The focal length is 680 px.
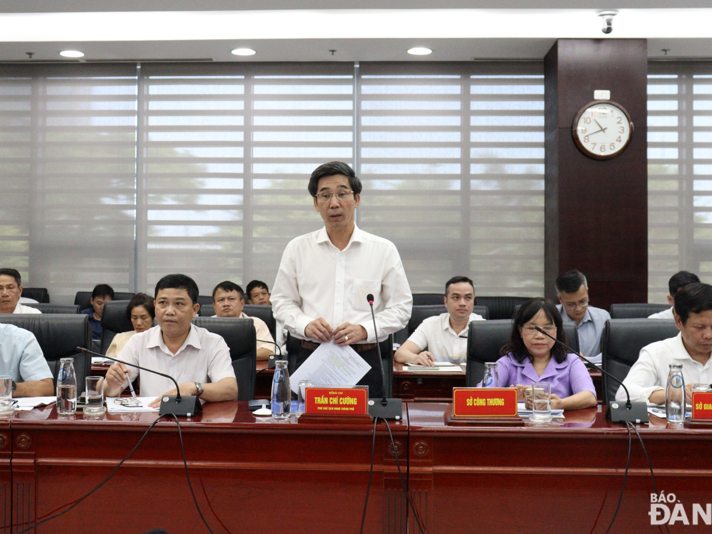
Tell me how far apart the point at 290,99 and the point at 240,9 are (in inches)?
49.0

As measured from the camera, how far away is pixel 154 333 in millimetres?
2567

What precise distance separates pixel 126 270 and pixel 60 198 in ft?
2.79

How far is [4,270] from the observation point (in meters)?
4.19

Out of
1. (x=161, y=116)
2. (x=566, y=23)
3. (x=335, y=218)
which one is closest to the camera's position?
(x=335, y=218)

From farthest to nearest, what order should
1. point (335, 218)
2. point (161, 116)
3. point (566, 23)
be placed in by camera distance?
point (161, 116)
point (566, 23)
point (335, 218)

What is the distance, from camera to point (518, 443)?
1.80 metres

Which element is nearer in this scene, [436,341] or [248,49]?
[436,341]

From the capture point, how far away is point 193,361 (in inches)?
98.7

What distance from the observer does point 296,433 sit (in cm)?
182

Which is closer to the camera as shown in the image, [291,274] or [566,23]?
[291,274]

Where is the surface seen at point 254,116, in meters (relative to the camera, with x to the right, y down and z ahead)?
(-0.87, -1.30, 5.87)

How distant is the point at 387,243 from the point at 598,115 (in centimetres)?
334

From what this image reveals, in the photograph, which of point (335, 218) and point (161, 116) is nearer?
point (335, 218)

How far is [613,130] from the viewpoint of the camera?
5143 millimetres

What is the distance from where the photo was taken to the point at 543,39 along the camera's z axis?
202 inches

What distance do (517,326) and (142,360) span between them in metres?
1.41

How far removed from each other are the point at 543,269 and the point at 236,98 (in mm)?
3000

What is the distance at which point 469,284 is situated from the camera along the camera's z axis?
153 inches

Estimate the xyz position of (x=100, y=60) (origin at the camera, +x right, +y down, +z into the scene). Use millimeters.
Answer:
(-2181, -1761, 5820)

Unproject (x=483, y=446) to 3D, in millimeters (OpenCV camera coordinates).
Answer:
(334, 470, 1797)

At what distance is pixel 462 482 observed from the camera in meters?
1.79

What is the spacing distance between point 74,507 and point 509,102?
15.9 ft
